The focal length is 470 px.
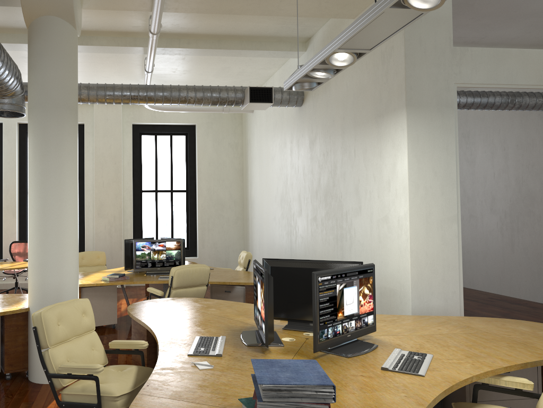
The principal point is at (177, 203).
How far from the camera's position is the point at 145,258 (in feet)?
24.5

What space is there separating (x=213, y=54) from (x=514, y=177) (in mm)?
6521

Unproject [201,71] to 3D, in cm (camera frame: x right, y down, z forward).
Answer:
(45, -254, 904)

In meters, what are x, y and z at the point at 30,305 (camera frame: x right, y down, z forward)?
(-1.50, 1.04, 4.80)

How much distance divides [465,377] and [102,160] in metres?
9.41

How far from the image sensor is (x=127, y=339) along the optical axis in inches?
252

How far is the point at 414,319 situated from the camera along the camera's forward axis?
4.09m

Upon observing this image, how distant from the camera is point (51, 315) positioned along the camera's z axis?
333 cm

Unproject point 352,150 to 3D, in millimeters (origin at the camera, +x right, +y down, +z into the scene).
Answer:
(2249, -686, 6051)

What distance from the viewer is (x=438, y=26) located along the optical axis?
4947 mm

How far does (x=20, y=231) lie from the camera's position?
446 inches

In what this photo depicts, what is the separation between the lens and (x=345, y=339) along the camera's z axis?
3186mm

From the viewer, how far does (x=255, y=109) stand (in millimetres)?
7730

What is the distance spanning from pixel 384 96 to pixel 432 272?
198cm

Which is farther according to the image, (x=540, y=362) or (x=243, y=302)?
(x=243, y=302)

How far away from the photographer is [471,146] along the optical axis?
34.1 ft

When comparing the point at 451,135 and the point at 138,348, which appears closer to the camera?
the point at 138,348

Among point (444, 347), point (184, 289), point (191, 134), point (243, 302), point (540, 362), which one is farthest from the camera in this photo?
point (191, 134)

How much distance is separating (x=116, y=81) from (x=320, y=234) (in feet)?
17.0

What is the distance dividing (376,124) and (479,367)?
10.9 ft

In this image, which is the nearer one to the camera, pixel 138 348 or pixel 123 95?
pixel 138 348

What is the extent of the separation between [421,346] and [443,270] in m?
1.97

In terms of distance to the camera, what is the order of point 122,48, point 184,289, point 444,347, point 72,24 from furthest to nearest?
point 122,48 > point 184,289 > point 72,24 > point 444,347
